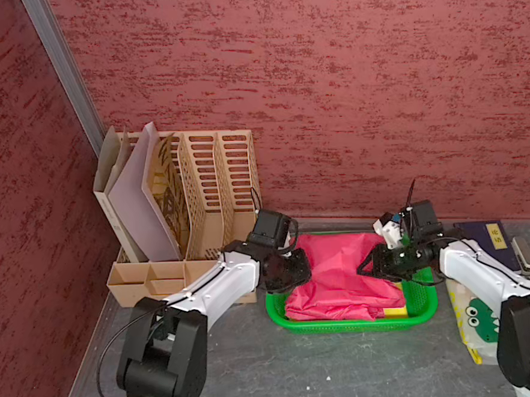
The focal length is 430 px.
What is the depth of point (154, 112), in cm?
100.8
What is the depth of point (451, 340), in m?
0.997
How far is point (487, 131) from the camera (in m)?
1.048
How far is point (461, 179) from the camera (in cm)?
116.1
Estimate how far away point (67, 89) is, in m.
0.933
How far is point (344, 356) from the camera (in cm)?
97.0
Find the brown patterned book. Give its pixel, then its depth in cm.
(166, 184), 102.7 cm
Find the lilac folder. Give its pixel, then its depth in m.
(129, 197), 0.947 m
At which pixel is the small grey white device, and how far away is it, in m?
(522, 245), 1.133 m
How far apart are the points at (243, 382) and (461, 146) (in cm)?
76.2
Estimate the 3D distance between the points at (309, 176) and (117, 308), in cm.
57.4
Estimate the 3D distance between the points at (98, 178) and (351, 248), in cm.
54.6
